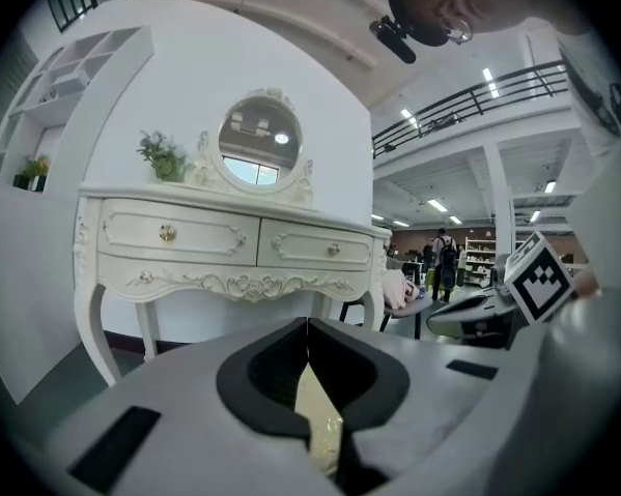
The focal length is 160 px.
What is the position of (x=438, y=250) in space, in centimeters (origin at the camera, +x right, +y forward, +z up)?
(277.8, 289.0, -6.2)

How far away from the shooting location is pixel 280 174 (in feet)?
2.63

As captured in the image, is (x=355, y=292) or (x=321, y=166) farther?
(x=321, y=166)

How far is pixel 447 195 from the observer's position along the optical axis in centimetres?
373.0

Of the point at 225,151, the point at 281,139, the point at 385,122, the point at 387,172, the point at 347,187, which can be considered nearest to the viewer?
the point at 225,151

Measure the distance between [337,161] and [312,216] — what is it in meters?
0.79

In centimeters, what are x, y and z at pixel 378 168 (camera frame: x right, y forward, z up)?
(161.9, 328.4, 187.5)

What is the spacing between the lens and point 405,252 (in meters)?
6.08

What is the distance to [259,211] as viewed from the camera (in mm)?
356

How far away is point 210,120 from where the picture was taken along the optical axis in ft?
1.88

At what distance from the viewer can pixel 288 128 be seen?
0.80 meters

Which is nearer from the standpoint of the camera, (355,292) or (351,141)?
(355,292)

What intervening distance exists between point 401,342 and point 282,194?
0.81 meters

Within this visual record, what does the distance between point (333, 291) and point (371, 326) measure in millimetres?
269

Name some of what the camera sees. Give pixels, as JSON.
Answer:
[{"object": "small plant", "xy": [163, 154]}, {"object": "round mirror", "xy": [260, 141]}]

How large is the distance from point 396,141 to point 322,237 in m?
4.30

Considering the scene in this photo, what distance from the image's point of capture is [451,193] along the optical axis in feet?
11.60

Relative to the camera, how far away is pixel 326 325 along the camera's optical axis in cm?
9.7
